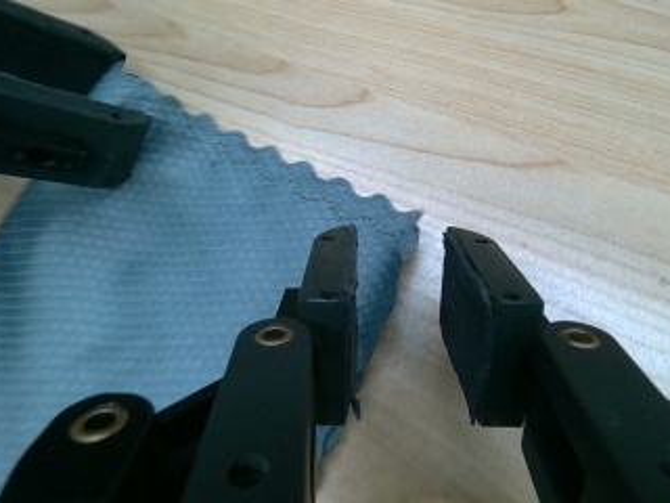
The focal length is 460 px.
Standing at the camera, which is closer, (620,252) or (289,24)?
(620,252)

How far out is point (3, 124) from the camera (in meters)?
0.114

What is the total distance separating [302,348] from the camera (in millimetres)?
66

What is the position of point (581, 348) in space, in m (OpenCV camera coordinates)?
(0.036, 0.014, 0.065)

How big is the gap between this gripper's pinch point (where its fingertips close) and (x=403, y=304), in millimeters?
9

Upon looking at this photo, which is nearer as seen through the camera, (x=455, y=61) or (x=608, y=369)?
(x=608, y=369)

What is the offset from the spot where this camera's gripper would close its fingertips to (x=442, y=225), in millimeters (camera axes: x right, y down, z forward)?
(15, -14, 18)

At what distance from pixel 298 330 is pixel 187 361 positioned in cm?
5.4

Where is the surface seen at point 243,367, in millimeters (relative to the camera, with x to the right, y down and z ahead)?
(-12, 16, 63)

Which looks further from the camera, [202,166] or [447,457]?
[202,166]

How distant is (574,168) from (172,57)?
0.475 feet

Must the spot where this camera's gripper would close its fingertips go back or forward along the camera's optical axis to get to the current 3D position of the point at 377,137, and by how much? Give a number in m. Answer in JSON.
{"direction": "forward", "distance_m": 0.033}

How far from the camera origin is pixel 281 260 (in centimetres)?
11.9

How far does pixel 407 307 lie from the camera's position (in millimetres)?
116

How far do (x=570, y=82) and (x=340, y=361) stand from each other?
0.124 metres

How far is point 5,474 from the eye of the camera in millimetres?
120

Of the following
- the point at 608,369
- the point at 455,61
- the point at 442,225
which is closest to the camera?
the point at 608,369

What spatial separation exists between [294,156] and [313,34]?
2.06 inches

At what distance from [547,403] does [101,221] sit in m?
0.131

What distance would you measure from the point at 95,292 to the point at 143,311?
1.6cm

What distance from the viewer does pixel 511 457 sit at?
0.104m

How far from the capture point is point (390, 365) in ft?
0.382

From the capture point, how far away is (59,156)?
0.370 ft

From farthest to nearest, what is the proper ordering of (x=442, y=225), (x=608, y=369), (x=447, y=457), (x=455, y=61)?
1. (x=455, y=61)
2. (x=442, y=225)
3. (x=447, y=457)
4. (x=608, y=369)

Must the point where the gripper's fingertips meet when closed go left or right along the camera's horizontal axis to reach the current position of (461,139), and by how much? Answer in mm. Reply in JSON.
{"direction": "right", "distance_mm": 24}

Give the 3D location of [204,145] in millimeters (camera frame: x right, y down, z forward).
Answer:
(-42, -34, 149)

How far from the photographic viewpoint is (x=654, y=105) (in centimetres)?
13.4
